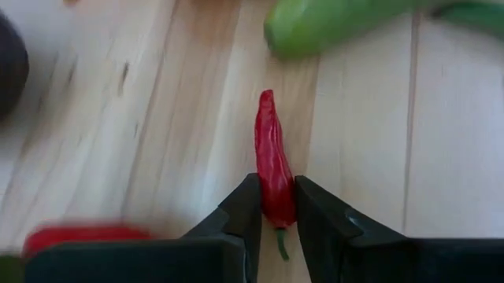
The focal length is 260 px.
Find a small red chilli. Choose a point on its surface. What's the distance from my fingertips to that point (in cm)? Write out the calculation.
Where the fingertips would meet: at (278, 188), depth ~ 11.0 cm
Small red chilli: at (272, 166), depth ~ 10.2 cm
Ahead = object depth - fingertip depth = 10.2 - 11.0 = -0.8 cm
Right of the fingertips ~ -0.3 cm
Down from the fingertips ~ -1.0 cm
Total distance = sqrt(ahead**2 + right**2 + down**2) = sqrt((-0.8)**2 + (-0.3)**2 + (-1.0)**2) = 1.3 cm
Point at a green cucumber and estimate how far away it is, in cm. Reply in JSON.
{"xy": [331, 24], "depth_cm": 10.2}
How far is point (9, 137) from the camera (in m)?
0.119
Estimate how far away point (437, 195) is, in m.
0.110
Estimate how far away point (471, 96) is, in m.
0.119
